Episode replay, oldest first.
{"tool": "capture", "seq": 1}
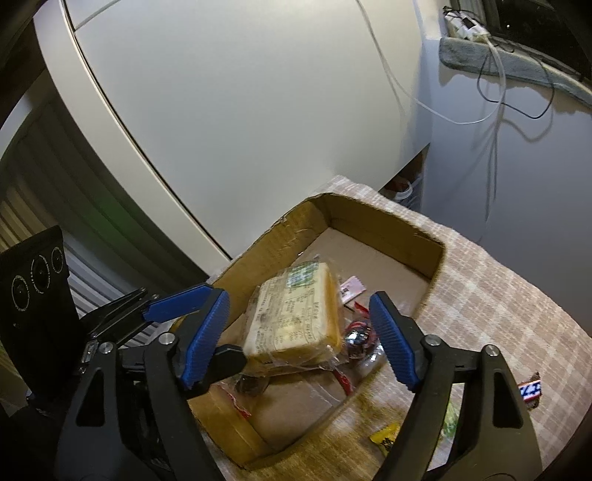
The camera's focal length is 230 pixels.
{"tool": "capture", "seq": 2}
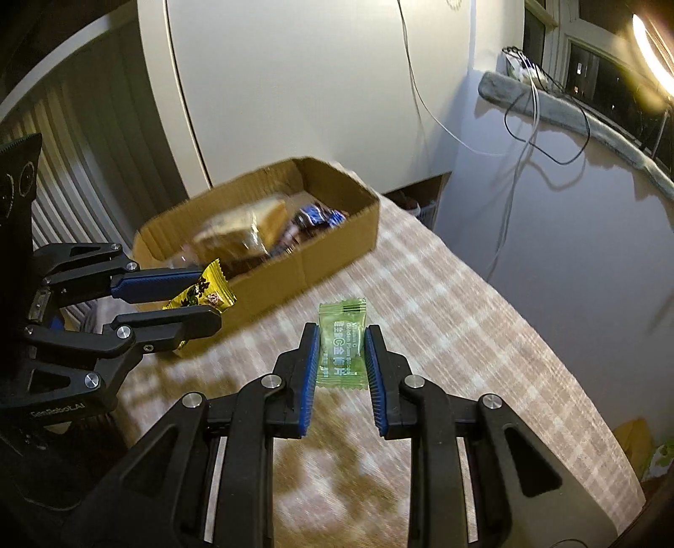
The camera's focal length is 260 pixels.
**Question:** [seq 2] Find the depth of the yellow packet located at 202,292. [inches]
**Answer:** 4.7 inches

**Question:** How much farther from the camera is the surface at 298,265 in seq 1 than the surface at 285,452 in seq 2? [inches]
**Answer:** 3.0 inches

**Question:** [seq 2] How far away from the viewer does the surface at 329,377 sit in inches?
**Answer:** 4.8 inches

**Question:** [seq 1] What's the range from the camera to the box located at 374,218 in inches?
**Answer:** 9.1 inches

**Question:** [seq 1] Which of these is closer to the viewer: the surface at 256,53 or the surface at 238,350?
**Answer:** the surface at 238,350

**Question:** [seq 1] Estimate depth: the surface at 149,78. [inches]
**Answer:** 6.2 inches

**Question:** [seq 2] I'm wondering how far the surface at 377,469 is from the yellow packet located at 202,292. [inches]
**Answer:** 6.8 inches

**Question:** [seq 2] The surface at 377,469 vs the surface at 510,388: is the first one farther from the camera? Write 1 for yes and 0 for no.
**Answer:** 0

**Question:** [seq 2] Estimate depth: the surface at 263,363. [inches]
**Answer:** 8.4 inches

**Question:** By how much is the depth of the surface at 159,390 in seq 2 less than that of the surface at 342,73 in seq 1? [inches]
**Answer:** 4.1 inches

